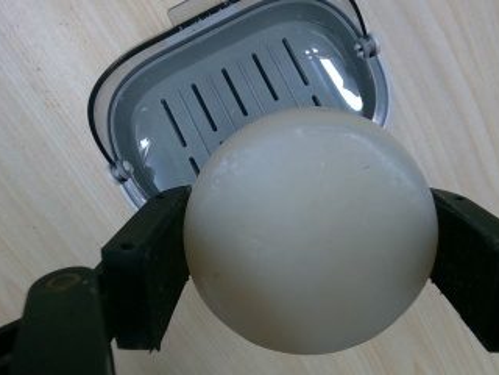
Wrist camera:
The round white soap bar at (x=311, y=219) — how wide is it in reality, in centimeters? 6.1 cm
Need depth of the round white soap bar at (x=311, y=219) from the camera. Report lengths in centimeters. 7.8 cm
